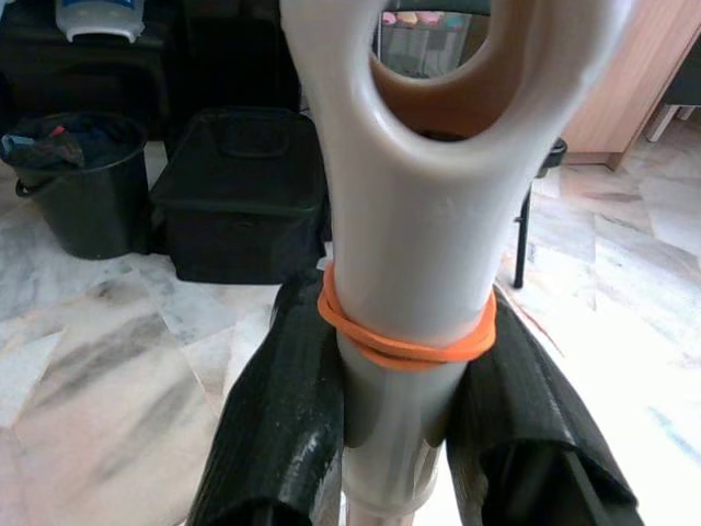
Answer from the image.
(1) From this vantage point, how far off is the point at (645, 363) in centimeters? Tell me briefly.
Solution: 107.4 centimetres or so.
(2) From this vantage point, how far off is the point at (613, 398) in centimeters? Tell me briefly.
Solution: 98.9 centimetres or so.
(3) From this vantage point, how far off is the point at (162, 382) in centimeters? Tell me briefly.
Solution: 89.6 centimetres or so.
(4) From this vantage point, how far off is the point at (238, 295) in centimeters? Tell me briefly.
Solution: 108.0 centimetres or so.
